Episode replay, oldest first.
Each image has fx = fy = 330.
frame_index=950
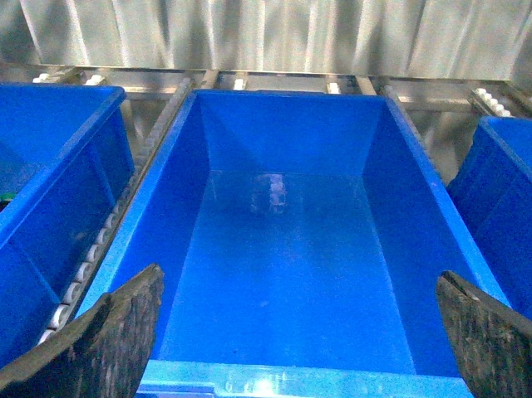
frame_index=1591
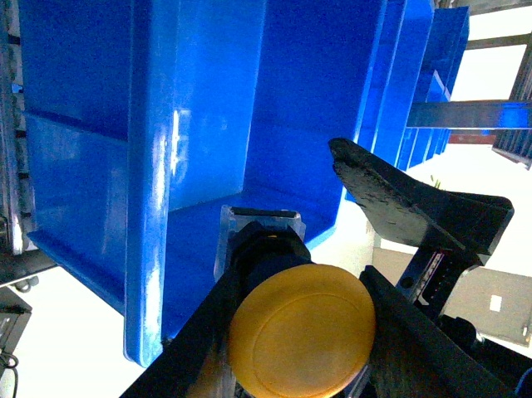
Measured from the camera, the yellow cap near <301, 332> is 0.077 m away.
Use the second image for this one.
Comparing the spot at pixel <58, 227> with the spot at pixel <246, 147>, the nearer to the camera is the spot at pixel <58, 227>.
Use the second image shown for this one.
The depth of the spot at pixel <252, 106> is 0.499 m.
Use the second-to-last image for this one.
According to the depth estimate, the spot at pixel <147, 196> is 0.387 m from the camera.
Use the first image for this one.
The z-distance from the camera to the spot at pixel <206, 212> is 0.606 m.
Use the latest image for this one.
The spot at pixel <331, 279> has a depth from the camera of 0.078 m.
